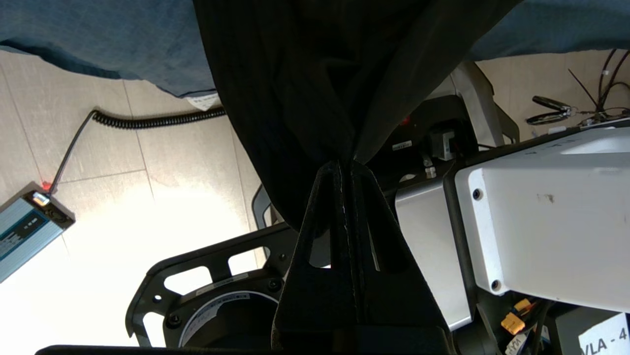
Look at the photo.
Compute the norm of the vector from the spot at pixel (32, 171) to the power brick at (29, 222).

0.11 meters

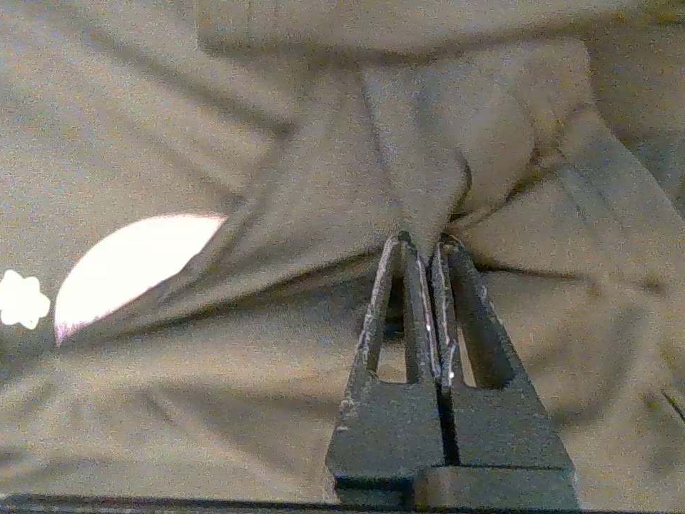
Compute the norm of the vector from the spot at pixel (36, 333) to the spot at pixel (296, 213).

0.10 meters

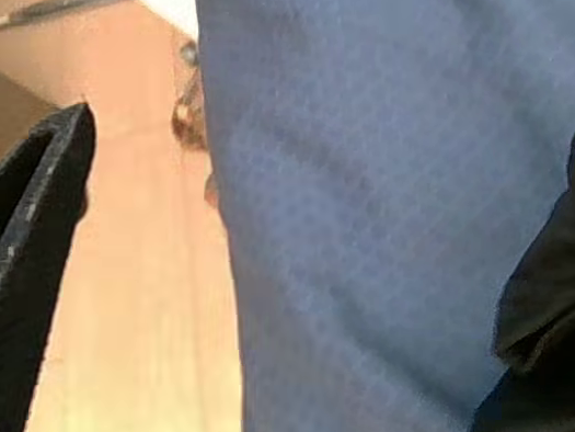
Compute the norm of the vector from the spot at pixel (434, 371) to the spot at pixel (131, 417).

0.82 meters

